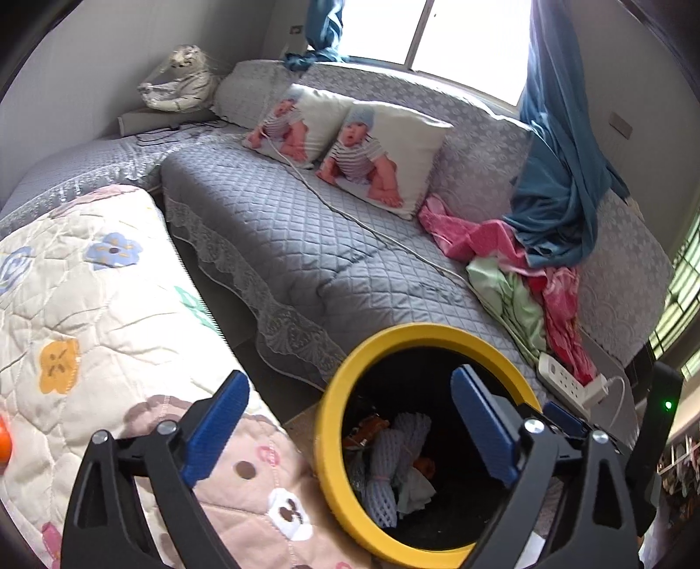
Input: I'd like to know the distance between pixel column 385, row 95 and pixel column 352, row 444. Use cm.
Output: 117.9 centimetres
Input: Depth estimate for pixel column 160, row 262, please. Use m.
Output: 0.263 metres
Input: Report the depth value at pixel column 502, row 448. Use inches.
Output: 2.6 inches
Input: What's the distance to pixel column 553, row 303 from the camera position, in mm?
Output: 473 millimetres
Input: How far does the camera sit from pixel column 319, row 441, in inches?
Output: 7.4 inches
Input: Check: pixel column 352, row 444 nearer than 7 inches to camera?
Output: no
